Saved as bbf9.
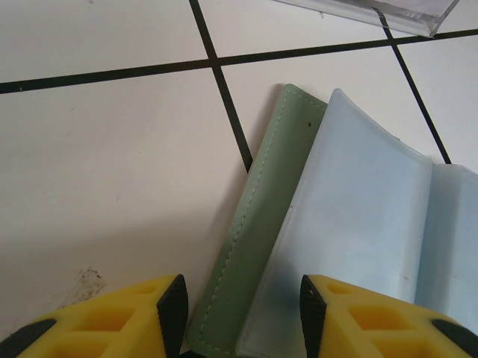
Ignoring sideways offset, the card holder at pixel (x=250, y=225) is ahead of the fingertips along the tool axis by 2 cm.
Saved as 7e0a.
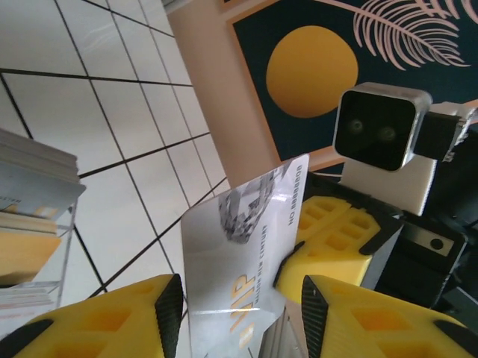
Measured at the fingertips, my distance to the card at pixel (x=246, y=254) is 1 cm.
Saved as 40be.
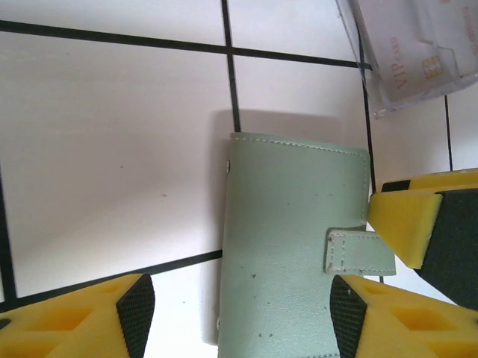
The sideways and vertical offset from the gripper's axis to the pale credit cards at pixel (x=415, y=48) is 11 cm to the right and 7 cm up.
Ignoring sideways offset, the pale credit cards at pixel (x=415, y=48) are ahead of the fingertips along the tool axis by 13 cm.
